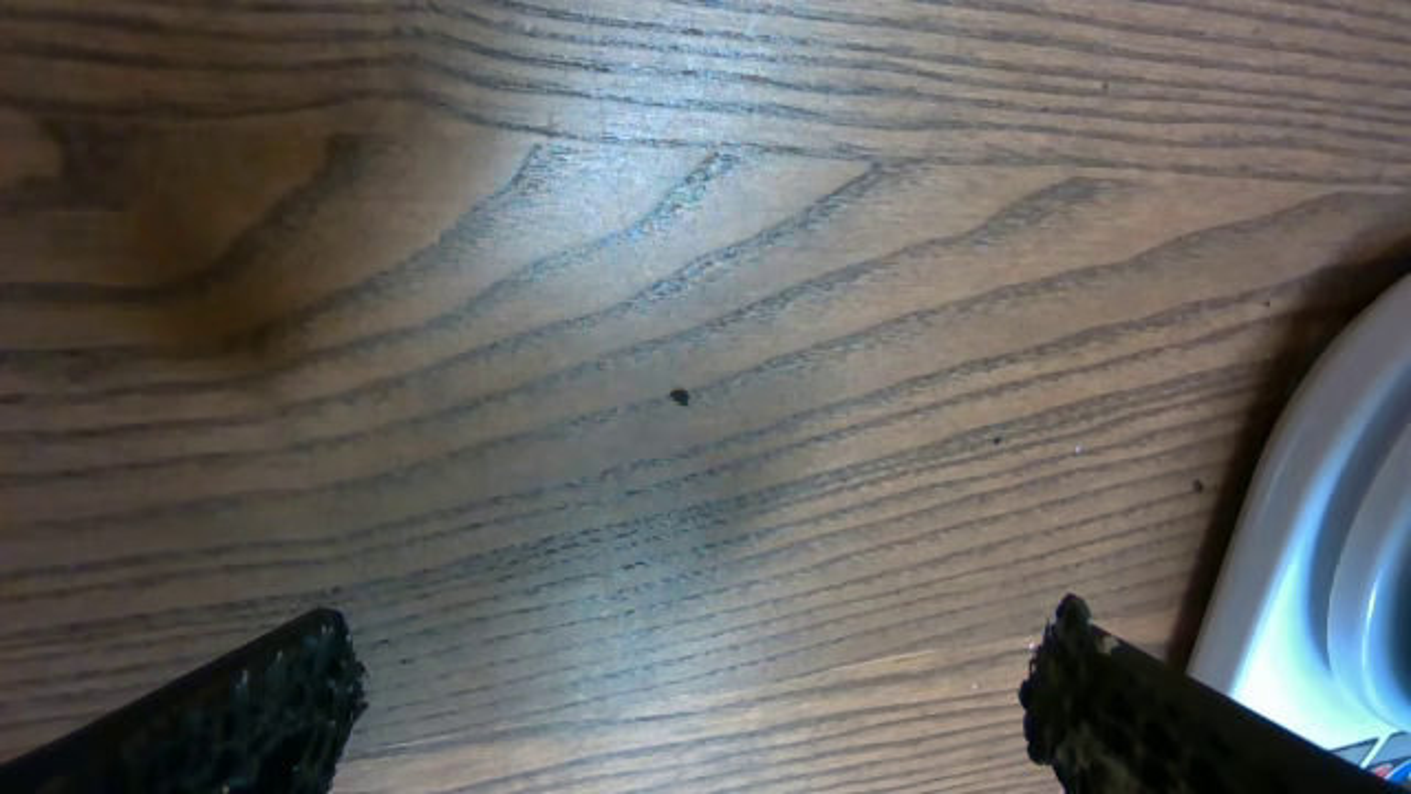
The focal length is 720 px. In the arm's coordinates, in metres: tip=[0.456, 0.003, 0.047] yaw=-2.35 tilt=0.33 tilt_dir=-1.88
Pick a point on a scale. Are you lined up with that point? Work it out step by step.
Scale: pixel (1306, 631)
Going straight down, the gripper lands at: (625, 486)
Error right in the image ~ 0.188 m
Error up in the image ~ -0.061 m
Image right, in the arm's axes = (cos(yaw), sin(yaw)) = (cos(-2.35), sin(-2.35)) = (-0.703, -0.711)
Image up, in the arm's axes = (-sin(yaw), cos(yaw)) = (0.711, -0.703)
Move = error right * image right + error up * image up = 0.188 * (-0.703, -0.711) + (-0.061) * (0.711, -0.703) = (-0.176, -0.091) m
Target = tip + move = (0.456, 0.003) + (-0.176, -0.091) = (0.280, -0.088) m
Distance to move = sqrt((-0.176)**2 + (-0.091)**2) = 0.198 m
Lined up (within 0.02 m)? 0.198 >= 0.02, so no
